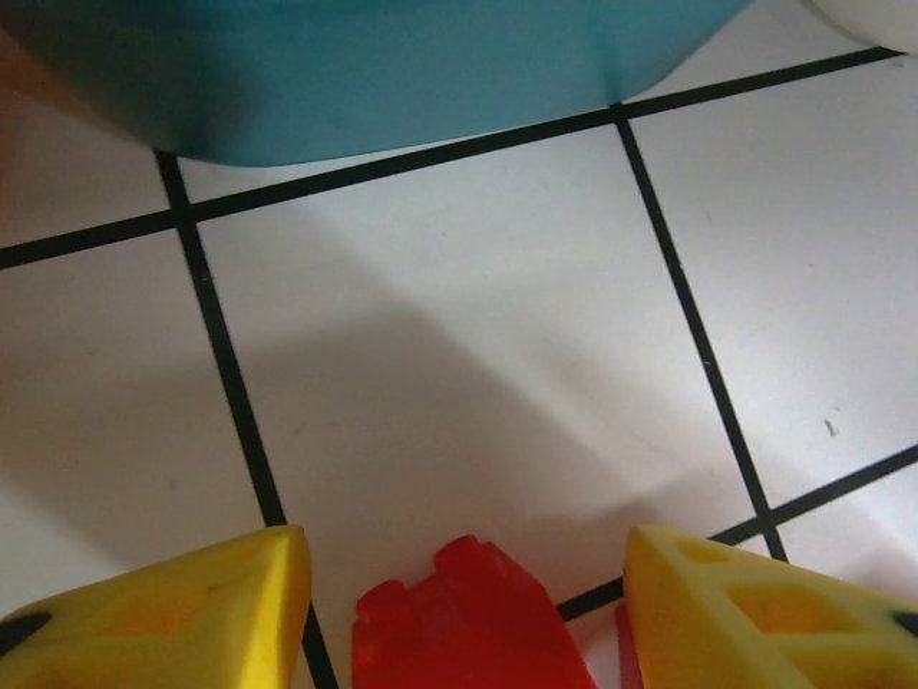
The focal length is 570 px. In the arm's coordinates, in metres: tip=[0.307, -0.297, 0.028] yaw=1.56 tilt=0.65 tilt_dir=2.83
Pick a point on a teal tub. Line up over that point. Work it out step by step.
Teal tub: at (244, 82)
Where the gripper would land: (443, 535)
Error right in the picture ≈ -0.036 m
Error up in the picture ≈ 0.065 m
Picture right, in the arm's axes = (cos(yaw), sin(yaw)) = (cos(1.56), sin(1.56)) = (0.011, 1.000)
Picture up, in the arm's axes = (-sin(yaw), cos(yaw)) = (-1.000, 0.011)
Move = error right × picture right + error up × picture up = -0.036 × (0.011, 1.000) + 0.065 × (-1.000, 0.011) = (-0.065, -0.035) m
New position = tip + move = (0.307, -0.297) + (-0.065, -0.035) = (0.242, -0.332) m
Length of the move = √((-0.065)² + (-0.035)²) = 0.074 m
Lined up before moving (within 0.02 m)? 0.074 ≥ 0.02, so no
